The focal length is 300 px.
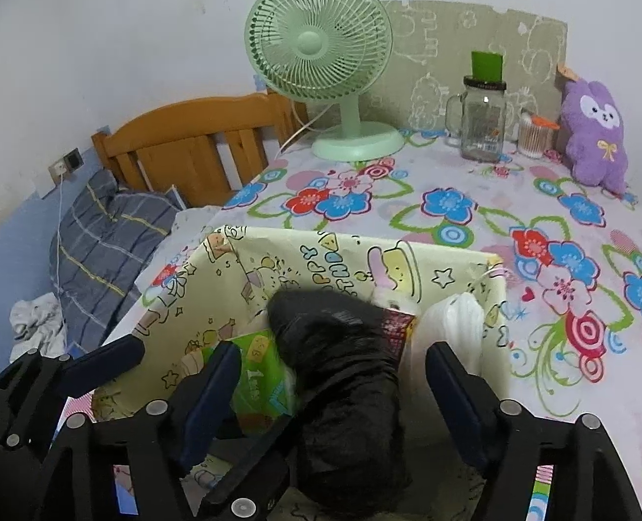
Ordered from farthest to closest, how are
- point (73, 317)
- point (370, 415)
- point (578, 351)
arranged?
point (73, 317), point (578, 351), point (370, 415)

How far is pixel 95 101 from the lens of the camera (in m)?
0.83

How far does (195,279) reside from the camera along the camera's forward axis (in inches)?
7.64

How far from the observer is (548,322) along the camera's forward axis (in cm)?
21.1

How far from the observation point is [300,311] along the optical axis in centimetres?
13.5

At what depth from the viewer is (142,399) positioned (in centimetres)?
14.7

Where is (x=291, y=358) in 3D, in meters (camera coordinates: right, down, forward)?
(-0.013, 0.042, 0.126)

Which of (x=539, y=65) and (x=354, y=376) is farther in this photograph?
(x=539, y=65)

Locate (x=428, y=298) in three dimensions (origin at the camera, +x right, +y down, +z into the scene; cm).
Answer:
(6.7, 2.4, 18.0)

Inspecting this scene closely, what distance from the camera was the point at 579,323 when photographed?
0.20 meters

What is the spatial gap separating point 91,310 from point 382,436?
878mm

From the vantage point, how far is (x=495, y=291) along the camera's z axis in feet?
0.45

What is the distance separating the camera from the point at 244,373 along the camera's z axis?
14.2 centimetres

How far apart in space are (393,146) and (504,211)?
237 mm

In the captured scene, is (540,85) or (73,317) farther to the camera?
(73,317)

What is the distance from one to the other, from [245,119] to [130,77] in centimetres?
51.2

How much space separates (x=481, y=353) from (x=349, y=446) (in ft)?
0.25

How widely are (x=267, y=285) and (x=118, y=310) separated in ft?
2.28

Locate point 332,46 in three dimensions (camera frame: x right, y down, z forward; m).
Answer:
(0.012, -0.287, 0.333)

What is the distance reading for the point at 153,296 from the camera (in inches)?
12.57

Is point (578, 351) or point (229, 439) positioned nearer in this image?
point (229, 439)

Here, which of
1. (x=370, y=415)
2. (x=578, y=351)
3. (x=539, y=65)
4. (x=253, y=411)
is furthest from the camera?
(x=539, y=65)

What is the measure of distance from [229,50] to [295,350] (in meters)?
0.75
